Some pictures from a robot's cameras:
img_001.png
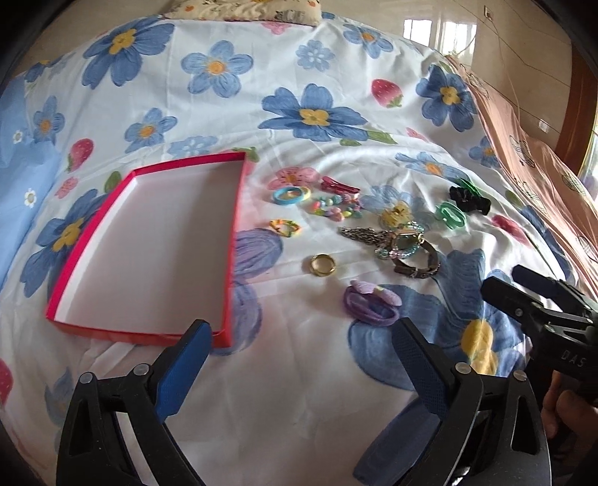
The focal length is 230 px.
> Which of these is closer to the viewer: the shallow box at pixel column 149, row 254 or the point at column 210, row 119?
shallow box at pixel column 149, row 254
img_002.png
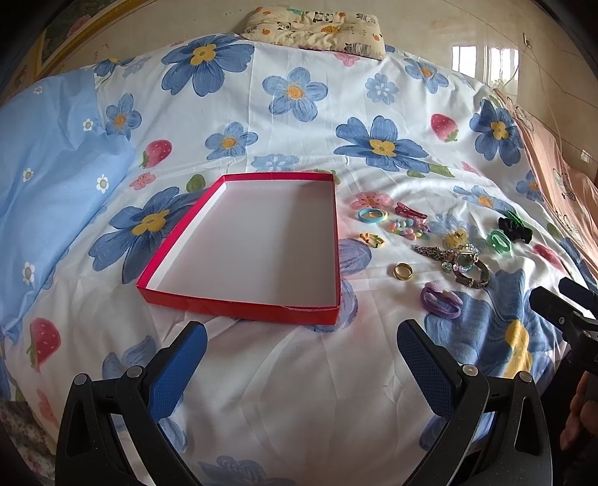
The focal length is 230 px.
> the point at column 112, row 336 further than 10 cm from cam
yes
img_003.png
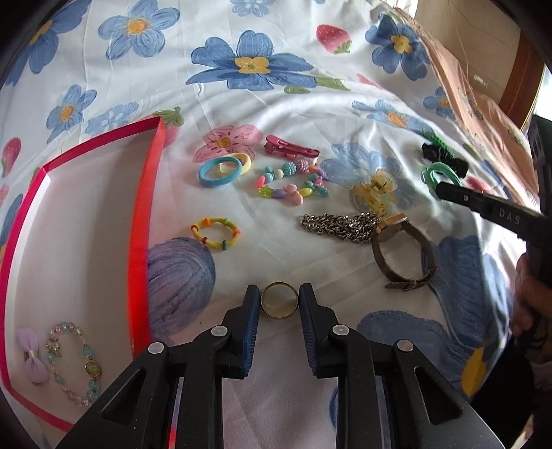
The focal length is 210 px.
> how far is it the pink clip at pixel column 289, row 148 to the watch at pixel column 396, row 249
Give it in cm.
14.1
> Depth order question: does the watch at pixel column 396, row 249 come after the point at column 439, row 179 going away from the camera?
no
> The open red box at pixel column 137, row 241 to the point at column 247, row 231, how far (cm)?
7.7
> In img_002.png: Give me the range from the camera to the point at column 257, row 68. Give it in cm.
45.9
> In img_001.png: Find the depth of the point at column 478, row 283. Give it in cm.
17.7
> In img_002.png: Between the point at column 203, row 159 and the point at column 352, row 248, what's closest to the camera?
point at column 352, row 248
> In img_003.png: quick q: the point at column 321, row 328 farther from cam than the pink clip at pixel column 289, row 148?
no
